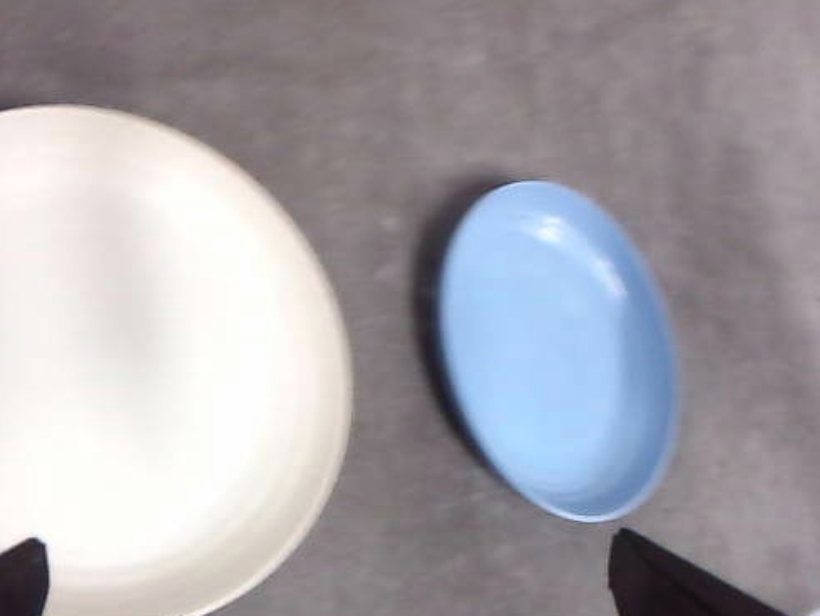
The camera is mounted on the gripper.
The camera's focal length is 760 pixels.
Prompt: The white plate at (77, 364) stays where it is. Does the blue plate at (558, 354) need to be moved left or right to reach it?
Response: Left

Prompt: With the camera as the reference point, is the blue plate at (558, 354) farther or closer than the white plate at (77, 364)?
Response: Farther

